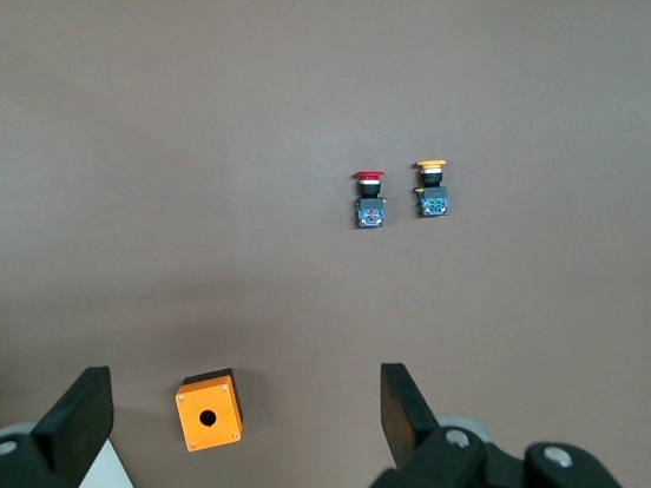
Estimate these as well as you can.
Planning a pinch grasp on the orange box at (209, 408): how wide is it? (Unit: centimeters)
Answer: 7.9 centimeters
